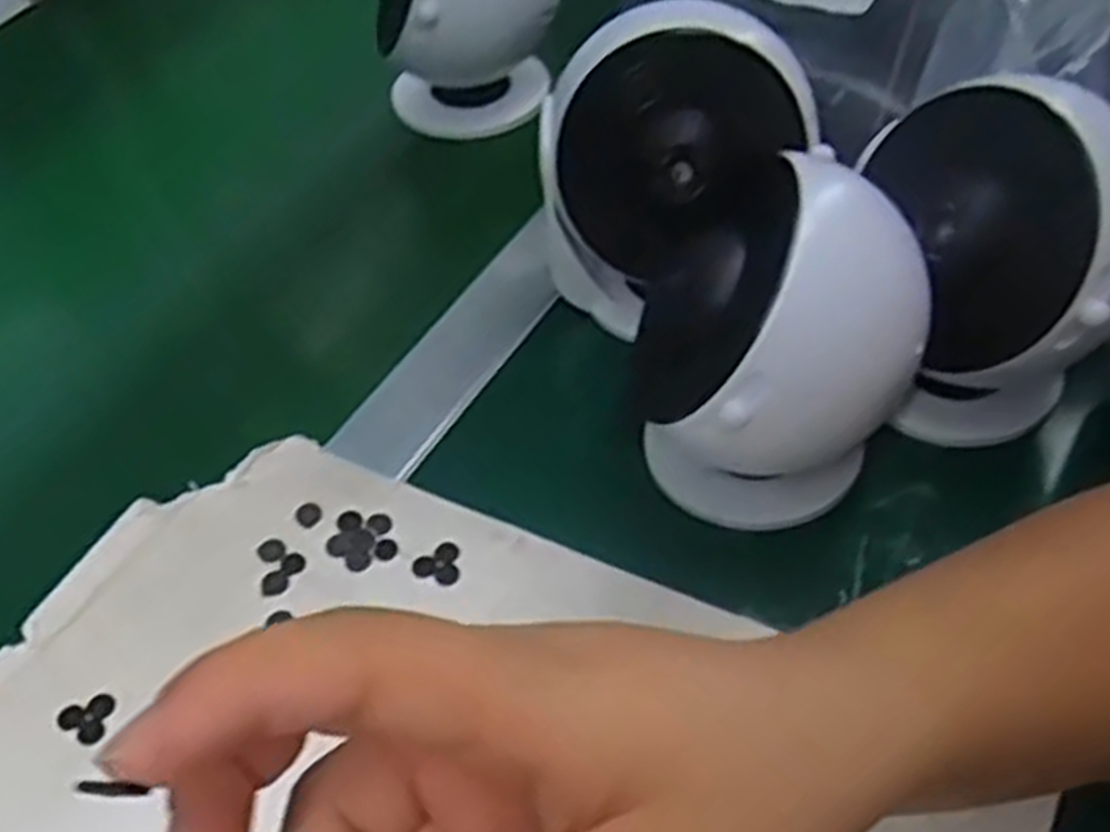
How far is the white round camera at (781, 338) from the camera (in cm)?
39.4
